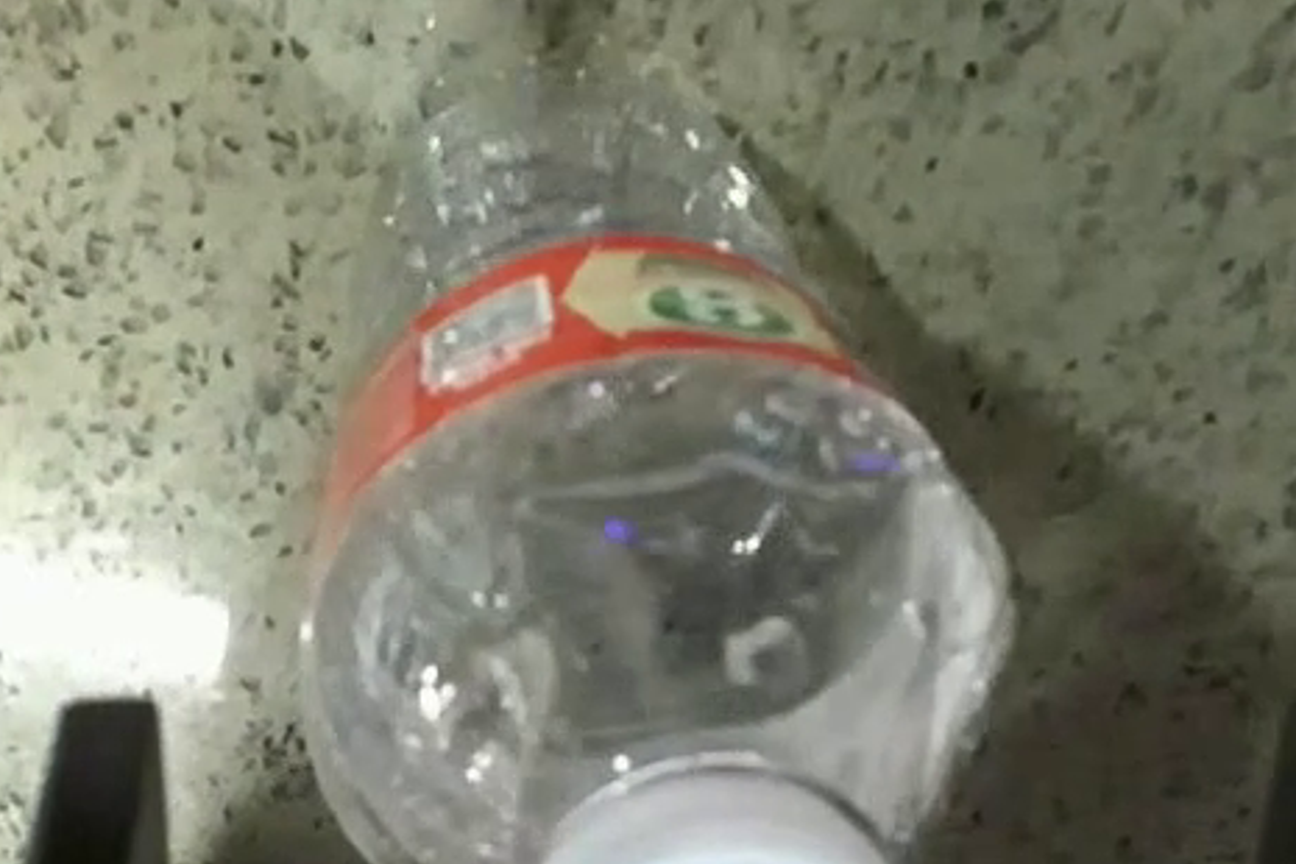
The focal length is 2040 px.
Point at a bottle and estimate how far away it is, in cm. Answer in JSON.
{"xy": [653, 628], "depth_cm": 19.1}
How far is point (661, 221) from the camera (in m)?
0.272
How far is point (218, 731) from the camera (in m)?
0.379
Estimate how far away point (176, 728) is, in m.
0.379
